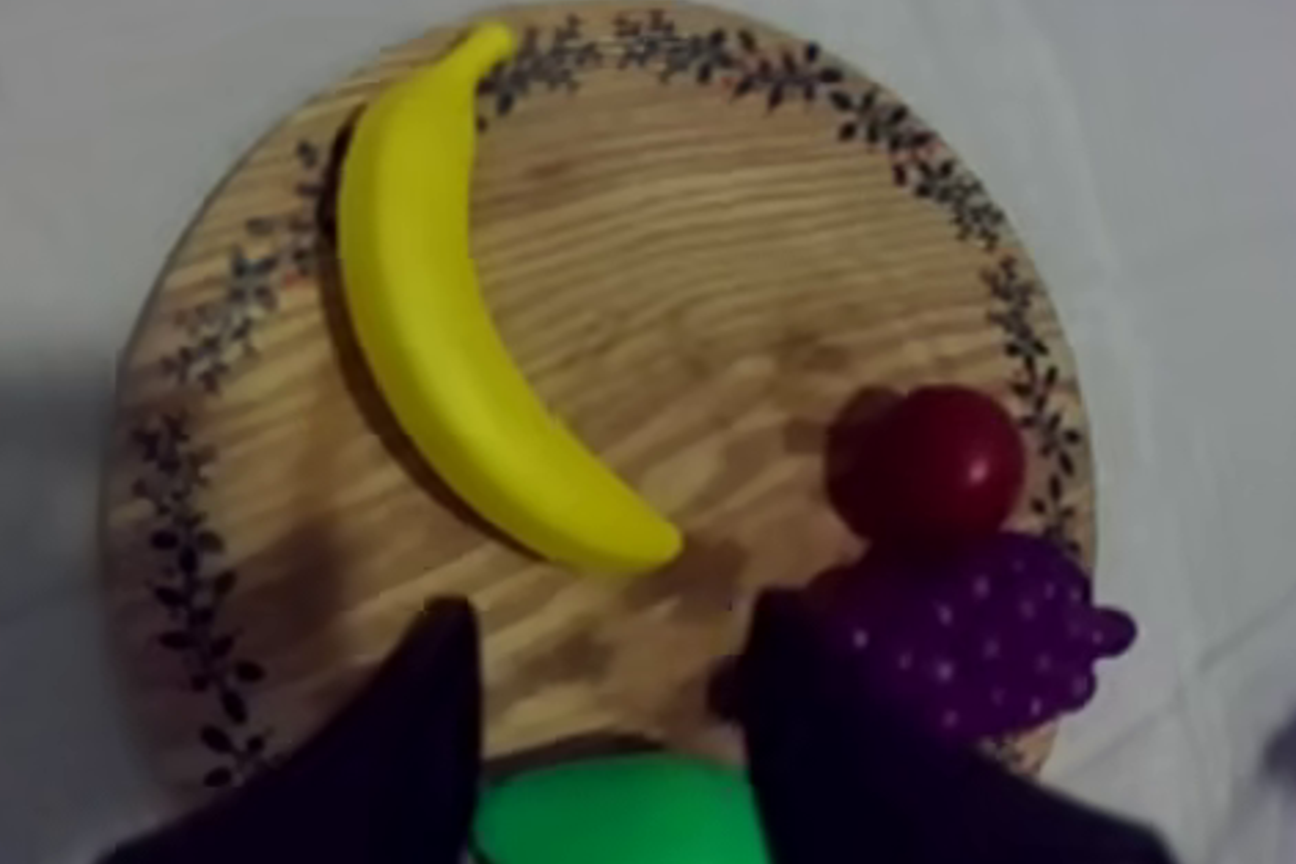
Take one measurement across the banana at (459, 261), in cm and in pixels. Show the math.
True size: about 13.3 cm
Edge pixels: (399, 81), (559, 558)
Apparent size = sqrt((559 - 399)^2 + (558 - 81)^2) = 503 px
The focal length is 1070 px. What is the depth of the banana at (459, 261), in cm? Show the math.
Depth = focal length * true size / apparent size = 1070 * 13.3 / 503 = 28.3 cm
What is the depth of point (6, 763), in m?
0.25
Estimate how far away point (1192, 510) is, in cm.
40.1
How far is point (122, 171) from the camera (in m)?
0.27
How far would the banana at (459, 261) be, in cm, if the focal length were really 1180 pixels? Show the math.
Depth = focal length * true size / apparent size = 1180 * 13.3 / 503 = 31.2 cm
